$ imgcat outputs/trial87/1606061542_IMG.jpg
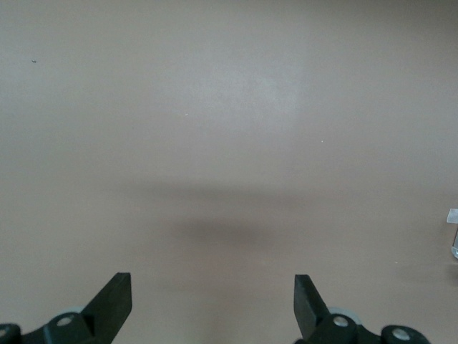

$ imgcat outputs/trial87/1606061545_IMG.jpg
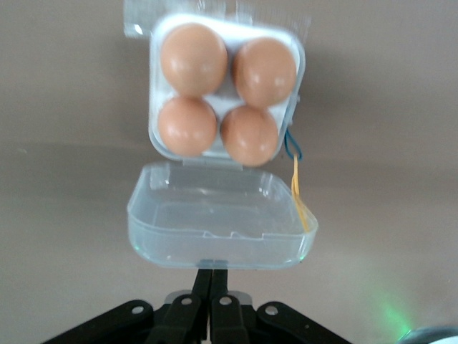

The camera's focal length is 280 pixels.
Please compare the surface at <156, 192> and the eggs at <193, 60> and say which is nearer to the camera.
The eggs at <193, 60>
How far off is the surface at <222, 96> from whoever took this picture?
20.2 cm
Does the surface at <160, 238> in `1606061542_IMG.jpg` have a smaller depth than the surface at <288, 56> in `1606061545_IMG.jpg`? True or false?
False
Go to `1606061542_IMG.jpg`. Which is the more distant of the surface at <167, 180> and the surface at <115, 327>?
The surface at <167, 180>
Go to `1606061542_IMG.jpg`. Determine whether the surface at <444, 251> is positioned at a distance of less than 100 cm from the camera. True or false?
True
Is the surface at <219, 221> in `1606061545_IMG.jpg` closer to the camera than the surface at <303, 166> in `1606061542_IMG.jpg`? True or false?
True
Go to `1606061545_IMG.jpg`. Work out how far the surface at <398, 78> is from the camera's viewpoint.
23.5 cm
